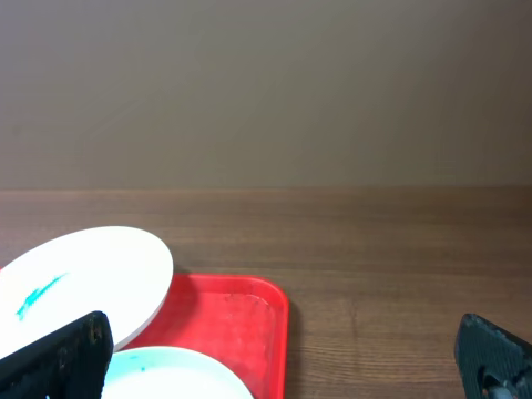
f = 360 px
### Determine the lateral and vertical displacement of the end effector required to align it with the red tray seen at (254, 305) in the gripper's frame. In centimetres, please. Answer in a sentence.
Aligning the claw with the red tray seen at (254, 305) in the gripper's frame takes 3.2 centimetres left and 18.1 centimetres down.

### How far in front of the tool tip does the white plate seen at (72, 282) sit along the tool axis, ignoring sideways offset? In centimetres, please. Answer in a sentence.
The approach-axis offset between the TCP and the white plate seen at (72, 282) is 23.7 centimetres.

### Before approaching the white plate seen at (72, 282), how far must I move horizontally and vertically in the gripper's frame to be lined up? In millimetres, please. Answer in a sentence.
The sideways and vertical offset from the gripper's axis to the white plate seen at (72, 282) is 228 millimetres left and 170 millimetres down.

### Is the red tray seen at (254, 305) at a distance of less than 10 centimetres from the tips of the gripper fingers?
no

